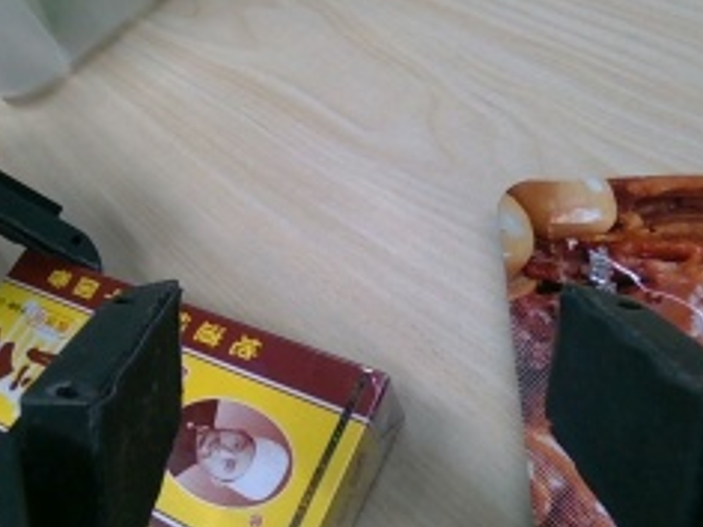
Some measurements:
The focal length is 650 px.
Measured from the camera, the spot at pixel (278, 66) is 9.6in away.
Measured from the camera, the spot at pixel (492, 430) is 6.1in away.
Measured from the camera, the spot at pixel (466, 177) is 7.7in away.
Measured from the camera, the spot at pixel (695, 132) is 7.4in away.
